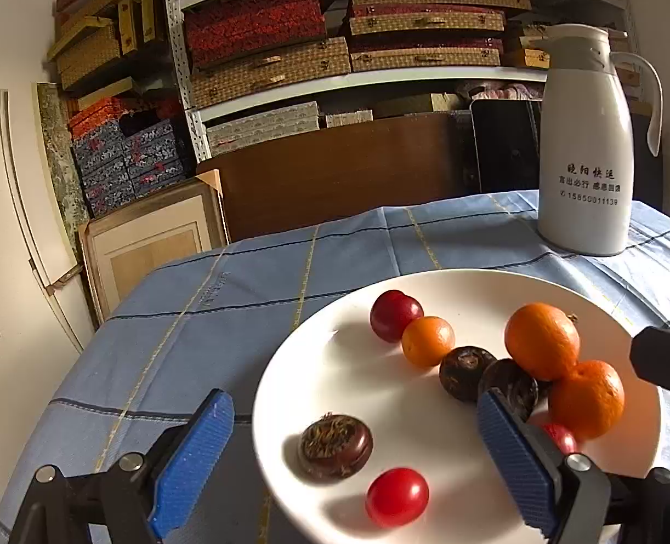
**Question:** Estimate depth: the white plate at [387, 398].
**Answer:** 8.3 inches.

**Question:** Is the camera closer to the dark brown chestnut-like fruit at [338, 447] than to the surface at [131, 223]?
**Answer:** Yes.

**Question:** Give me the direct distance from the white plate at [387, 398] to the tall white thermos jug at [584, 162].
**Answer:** 13.7 inches.

